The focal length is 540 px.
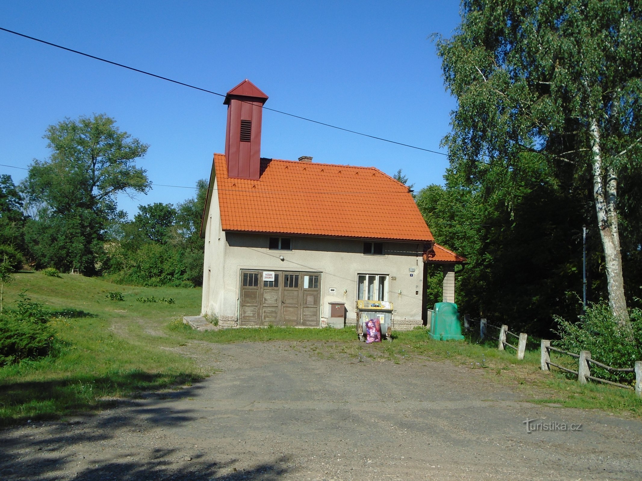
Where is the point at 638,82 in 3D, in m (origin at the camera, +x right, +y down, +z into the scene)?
(8.19, -4.07, 13.82)

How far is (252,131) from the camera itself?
23312mm

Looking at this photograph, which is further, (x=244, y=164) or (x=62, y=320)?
(x=244, y=164)

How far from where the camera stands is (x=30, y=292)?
33.5 meters

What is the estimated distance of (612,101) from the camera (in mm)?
14789

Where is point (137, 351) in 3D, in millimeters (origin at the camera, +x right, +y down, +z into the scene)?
(-4713, 2858, 13742)

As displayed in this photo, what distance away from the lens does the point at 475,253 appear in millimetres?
31391

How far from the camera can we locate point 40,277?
1564 inches

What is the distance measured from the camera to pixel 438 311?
63.7ft

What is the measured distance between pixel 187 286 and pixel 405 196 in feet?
107

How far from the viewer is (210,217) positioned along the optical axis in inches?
1043

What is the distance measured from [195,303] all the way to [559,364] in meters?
25.7

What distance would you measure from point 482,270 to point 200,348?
17944 mm

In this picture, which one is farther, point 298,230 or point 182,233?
point 182,233

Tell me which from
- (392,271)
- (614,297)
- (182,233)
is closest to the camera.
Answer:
(614,297)

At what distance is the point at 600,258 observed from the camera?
64.3 ft

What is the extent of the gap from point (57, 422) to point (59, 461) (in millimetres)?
1796

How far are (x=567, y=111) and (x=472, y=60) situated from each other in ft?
10.4

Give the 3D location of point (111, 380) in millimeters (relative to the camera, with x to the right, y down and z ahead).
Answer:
(-3931, 2635, 10062)

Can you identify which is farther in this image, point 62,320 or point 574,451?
point 62,320

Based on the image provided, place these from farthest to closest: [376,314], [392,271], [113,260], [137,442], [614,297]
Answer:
[113,260]
[392,271]
[376,314]
[614,297]
[137,442]

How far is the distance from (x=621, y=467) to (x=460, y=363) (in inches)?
324

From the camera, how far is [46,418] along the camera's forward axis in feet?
24.6
